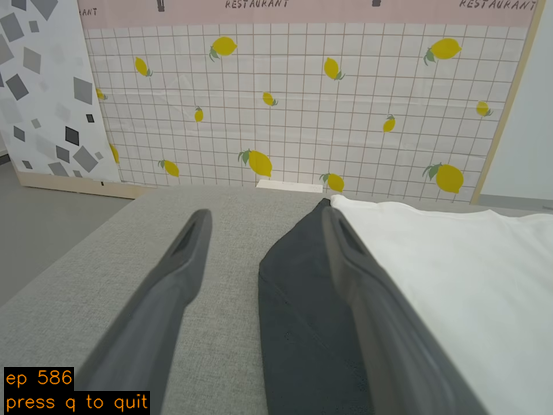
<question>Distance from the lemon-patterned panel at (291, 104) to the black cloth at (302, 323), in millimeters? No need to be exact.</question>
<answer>744 millimeters.</answer>
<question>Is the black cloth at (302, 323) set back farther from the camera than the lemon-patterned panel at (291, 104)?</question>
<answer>No.</answer>
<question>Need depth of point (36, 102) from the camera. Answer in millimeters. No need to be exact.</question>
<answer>969 millimeters.</answer>
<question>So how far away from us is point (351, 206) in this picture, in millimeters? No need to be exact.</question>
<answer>385 millimeters.</answer>
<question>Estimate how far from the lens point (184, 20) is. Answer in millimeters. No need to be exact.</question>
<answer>769 millimeters.</answer>
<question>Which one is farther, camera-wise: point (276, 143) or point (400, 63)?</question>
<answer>Point (276, 143).</answer>
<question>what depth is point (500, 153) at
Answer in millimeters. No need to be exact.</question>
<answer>974 millimeters.</answer>
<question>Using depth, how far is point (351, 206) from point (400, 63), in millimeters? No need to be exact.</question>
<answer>583 millimeters.</answer>
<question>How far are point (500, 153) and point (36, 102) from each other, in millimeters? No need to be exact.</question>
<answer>1688 millimeters.</answer>
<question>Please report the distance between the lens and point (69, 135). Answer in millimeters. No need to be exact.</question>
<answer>1020 millimeters.</answer>
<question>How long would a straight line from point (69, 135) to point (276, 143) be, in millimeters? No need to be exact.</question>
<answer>817 millimeters.</answer>
